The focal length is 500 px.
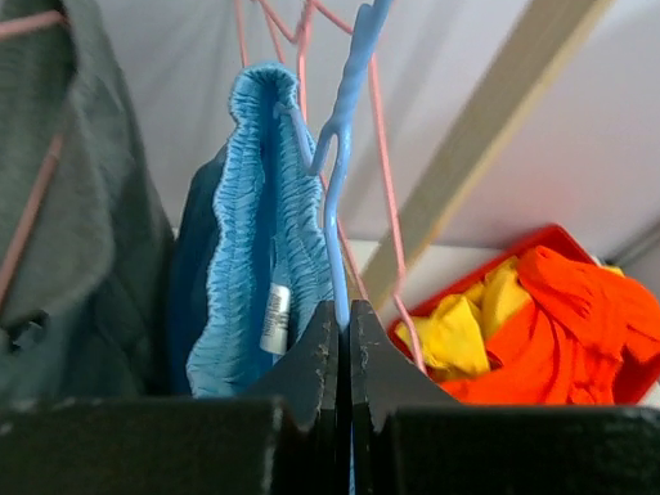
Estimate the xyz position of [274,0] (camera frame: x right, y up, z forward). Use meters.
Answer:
(-0.052, 0.234, 0.479)

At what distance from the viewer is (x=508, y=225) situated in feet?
2.834

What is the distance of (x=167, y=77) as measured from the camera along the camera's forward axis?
1.752 feet

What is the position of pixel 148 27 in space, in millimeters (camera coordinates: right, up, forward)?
(-173, 210, 486)

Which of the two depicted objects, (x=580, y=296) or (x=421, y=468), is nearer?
(x=421, y=468)

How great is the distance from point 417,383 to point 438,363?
561mm

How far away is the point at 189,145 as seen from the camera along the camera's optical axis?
2.025 ft

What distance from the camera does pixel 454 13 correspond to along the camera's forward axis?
0.512m

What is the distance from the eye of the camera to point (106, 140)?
325 mm

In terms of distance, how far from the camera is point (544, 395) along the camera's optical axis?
0.647 metres

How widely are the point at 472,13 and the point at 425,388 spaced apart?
20.66 inches

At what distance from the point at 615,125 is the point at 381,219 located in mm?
360

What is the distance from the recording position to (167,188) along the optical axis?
2.215 ft

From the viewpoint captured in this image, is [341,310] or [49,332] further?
[49,332]

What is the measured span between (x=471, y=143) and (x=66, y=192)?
0.312m

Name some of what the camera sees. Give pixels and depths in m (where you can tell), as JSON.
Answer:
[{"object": "green garment", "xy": [58, 235], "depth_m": 0.263}, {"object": "blue hanger", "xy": [357, 62]}]

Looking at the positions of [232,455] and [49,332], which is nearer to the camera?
[232,455]

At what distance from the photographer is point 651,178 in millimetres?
806
